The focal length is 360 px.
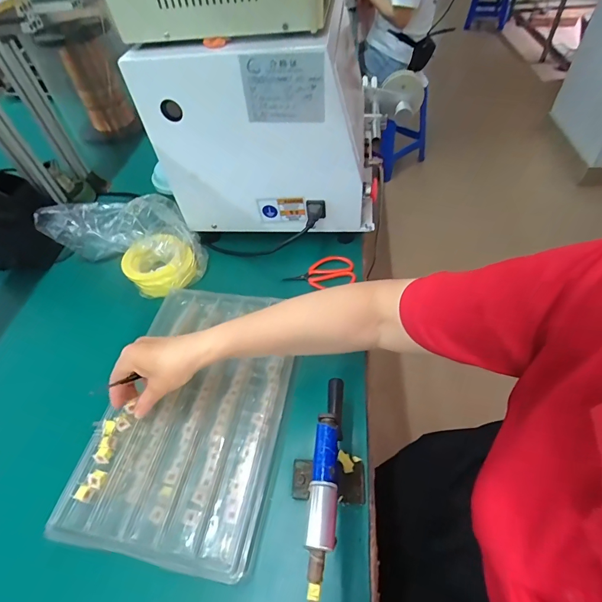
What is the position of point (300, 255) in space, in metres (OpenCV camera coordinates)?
(-0.001, -0.081, 0.638)

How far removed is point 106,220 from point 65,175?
249mm

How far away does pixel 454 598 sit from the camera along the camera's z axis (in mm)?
405

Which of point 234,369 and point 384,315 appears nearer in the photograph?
point 384,315

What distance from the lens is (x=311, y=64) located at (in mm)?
409

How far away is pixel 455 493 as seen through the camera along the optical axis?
19.56 inches

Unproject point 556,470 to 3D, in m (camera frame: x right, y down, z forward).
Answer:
(0.170, 0.113, 0.240)

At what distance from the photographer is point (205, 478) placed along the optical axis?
0.404 metres

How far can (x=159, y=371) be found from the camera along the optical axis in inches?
15.33

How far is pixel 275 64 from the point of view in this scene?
41.5 centimetres

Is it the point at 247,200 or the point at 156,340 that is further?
the point at 247,200

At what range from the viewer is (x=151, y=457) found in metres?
0.428

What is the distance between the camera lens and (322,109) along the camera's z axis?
0.452 metres

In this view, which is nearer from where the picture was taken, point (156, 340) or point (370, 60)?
point (156, 340)

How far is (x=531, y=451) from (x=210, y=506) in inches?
11.93

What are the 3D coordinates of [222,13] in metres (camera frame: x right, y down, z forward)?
(-0.089, -0.323, 0.405)

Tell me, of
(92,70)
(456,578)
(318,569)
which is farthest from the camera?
(92,70)

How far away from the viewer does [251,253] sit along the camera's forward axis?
641 millimetres

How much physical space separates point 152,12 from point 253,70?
0.421 ft

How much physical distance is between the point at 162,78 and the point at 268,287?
1.170 feet

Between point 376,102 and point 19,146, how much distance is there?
0.702 meters

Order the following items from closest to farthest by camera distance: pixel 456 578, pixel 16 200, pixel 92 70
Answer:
pixel 456 578 < pixel 16 200 < pixel 92 70

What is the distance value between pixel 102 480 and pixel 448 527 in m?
0.424
